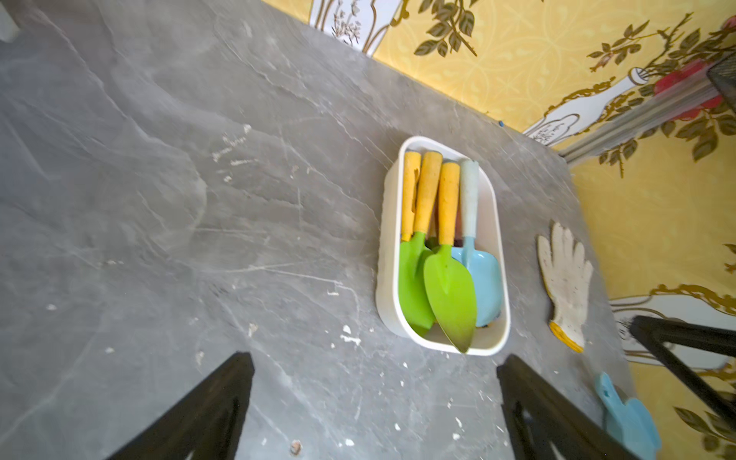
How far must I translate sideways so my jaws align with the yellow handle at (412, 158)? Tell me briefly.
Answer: For the yellow handle at (412, 158): 5.5 centimeters right.
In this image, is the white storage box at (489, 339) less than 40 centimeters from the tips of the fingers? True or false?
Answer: True
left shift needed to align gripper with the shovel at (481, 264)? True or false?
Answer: False
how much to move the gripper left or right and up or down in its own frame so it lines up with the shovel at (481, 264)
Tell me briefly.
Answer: It's 14.5 centimeters right and 10.5 centimeters down.
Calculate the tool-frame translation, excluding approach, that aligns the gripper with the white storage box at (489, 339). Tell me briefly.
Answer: It's 13.8 centimeters right and 15.7 centimeters down.
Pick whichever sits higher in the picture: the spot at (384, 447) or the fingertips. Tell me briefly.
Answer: In the picture, the fingertips appear higher than the spot at (384, 447).
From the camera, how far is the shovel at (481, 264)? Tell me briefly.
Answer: Depth: 33.0 centimeters.
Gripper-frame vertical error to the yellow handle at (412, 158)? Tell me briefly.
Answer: Shift 0.9 centimeters up to line up.
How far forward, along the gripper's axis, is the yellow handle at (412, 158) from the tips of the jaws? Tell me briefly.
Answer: The yellow handle at (412, 158): 26.2 centimeters.
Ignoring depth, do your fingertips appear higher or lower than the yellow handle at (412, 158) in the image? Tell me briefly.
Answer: In the image, the fingertips appear lower than the yellow handle at (412, 158).
